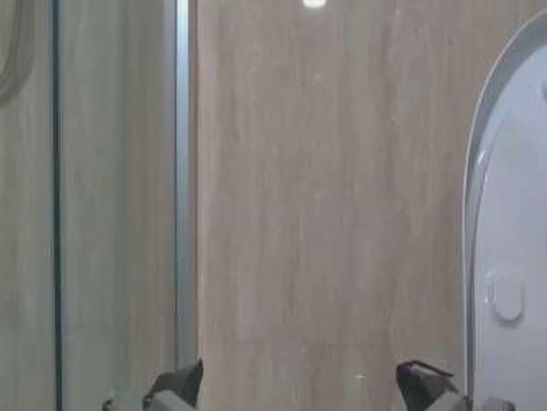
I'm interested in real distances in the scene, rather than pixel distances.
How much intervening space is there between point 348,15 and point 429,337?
1.495 feet

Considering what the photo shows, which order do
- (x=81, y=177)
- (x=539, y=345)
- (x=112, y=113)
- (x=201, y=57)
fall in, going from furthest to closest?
(x=201, y=57), (x=112, y=113), (x=81, y=177), (x=539, y=345)

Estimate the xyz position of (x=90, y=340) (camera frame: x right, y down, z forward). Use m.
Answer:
(-0.246, 0.137, 0.586)

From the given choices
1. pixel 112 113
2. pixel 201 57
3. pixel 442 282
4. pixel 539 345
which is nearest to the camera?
pixel 539 345

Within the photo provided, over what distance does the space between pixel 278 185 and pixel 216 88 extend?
0.597 feet

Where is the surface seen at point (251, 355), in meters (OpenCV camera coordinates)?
(-0.040, 0.200, 0.768)

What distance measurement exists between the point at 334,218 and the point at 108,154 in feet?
1.243

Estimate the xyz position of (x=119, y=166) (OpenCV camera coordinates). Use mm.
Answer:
(-235, -43, 673)

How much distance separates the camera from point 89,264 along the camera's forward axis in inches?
22.81

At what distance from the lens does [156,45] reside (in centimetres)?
76.7

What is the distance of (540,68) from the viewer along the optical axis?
1.741ft

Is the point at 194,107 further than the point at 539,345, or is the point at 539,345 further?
the point at 194,107

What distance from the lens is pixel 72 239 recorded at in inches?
20.65

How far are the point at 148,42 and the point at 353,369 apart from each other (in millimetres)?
542

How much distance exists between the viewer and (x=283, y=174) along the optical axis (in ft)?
2.619

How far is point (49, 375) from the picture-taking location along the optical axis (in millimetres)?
487

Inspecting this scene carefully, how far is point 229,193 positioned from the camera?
807mm

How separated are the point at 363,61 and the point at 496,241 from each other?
16.18 inches

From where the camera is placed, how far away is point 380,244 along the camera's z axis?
758 mm

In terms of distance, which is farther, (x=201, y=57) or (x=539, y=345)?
(x=201, y=57)

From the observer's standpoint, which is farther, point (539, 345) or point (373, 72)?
point (373, 72)

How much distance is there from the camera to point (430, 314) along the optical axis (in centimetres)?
73.2

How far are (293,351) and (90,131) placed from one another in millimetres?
420
